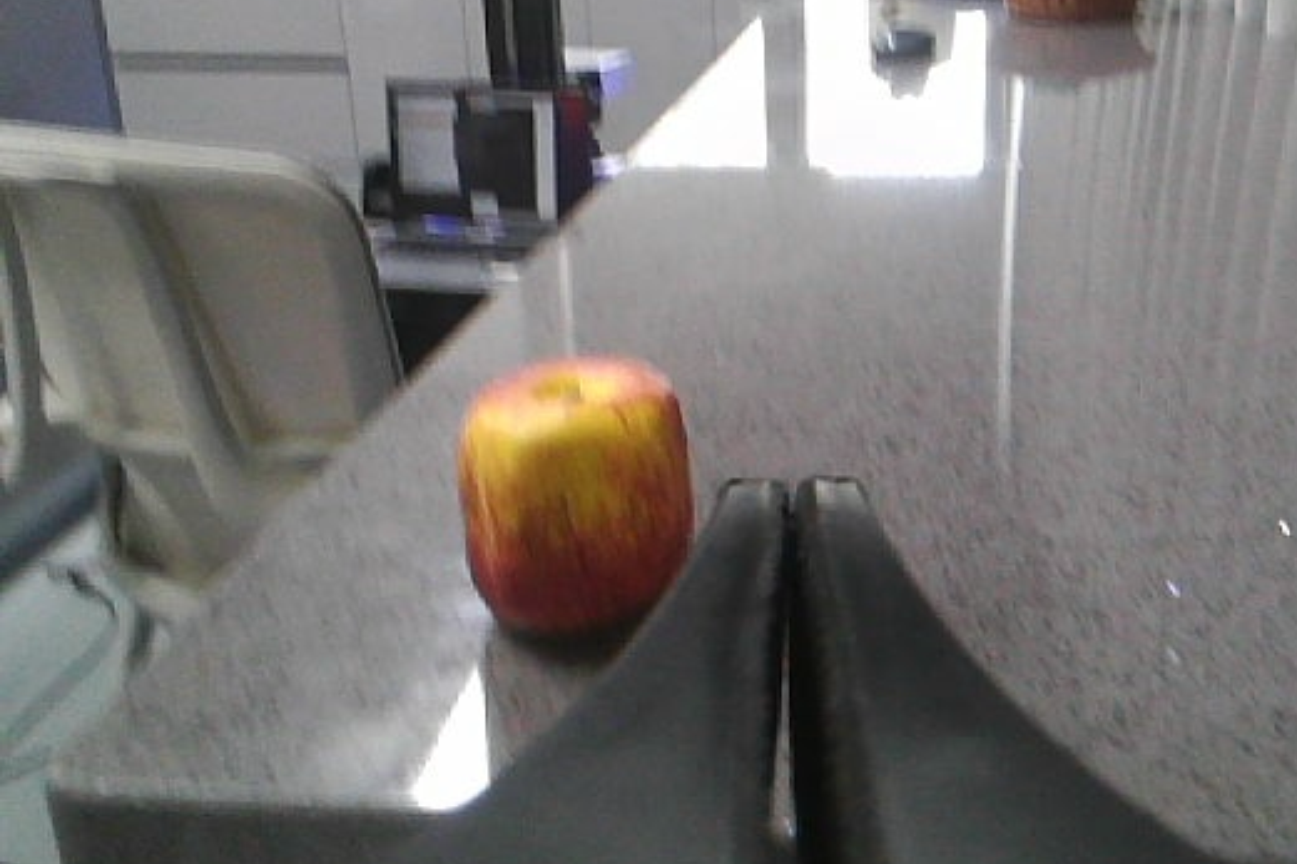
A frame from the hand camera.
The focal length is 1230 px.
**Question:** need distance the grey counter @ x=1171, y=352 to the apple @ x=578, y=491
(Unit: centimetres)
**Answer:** 32.2cm.

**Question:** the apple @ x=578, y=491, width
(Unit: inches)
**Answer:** 2.5in.

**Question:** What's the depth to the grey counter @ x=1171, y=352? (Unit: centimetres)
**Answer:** 55.6cm.

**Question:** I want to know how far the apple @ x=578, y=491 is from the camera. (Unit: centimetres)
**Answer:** 32.8cm.

